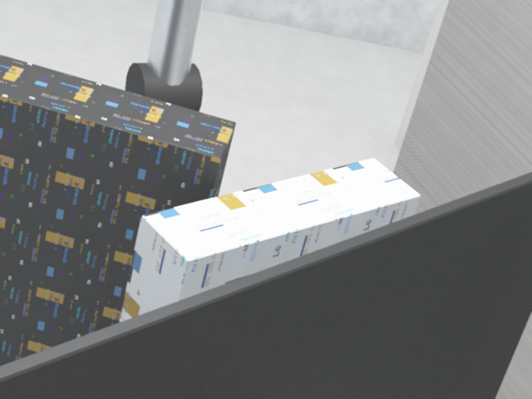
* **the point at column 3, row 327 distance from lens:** 39.5 inches
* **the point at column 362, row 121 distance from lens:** 130.0 inches
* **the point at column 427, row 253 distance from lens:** 28.0 inches
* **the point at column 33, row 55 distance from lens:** 126.4 inches
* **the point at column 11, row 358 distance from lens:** 40.1 inches
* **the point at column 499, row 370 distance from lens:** 34.4 inches
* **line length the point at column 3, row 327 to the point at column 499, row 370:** 14.7 inches
